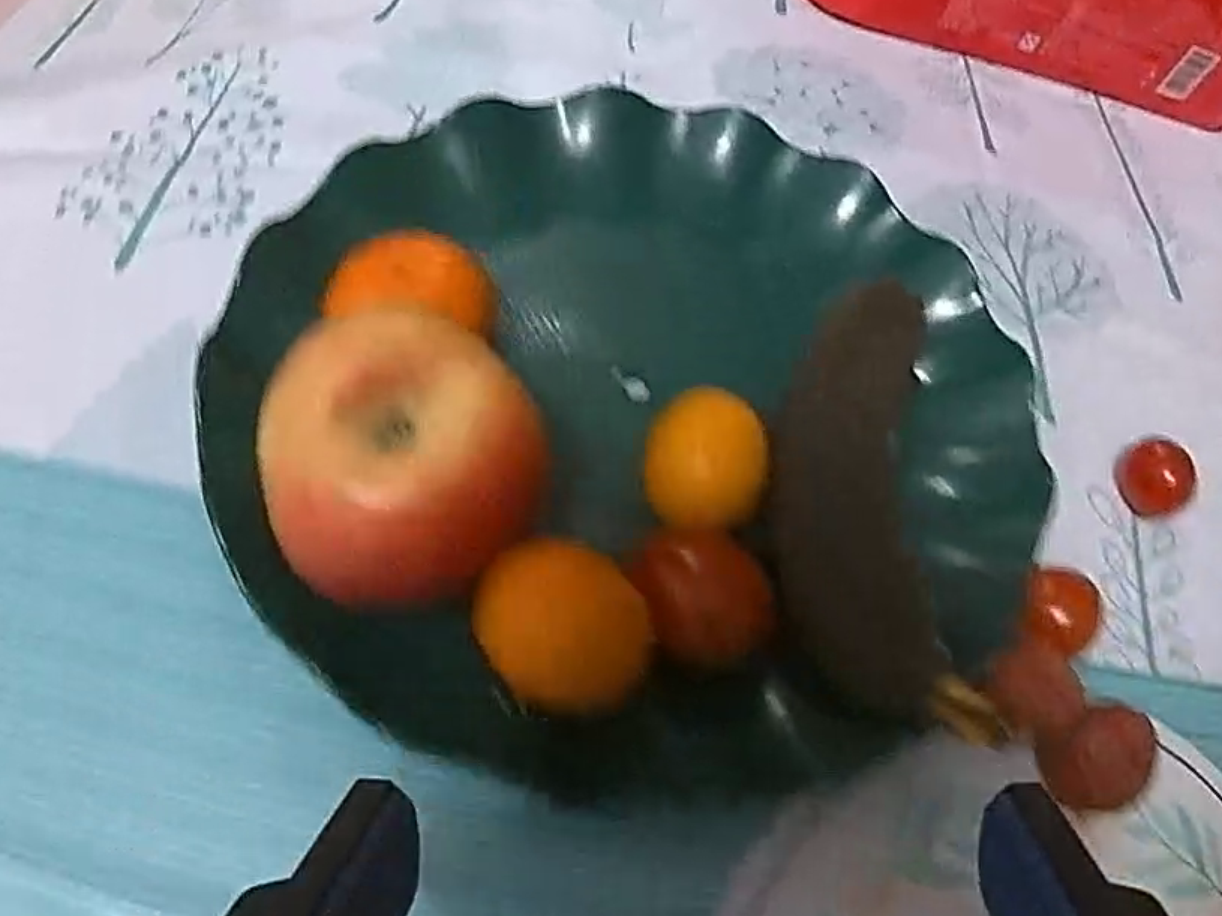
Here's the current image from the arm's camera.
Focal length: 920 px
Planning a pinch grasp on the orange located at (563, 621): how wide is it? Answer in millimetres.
roughly 34 mm
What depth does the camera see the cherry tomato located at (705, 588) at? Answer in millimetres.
213 mm or so.
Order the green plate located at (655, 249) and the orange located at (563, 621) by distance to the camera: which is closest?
The orange is nearer the lens.
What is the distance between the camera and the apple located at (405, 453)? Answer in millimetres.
Approximately 185 mm.
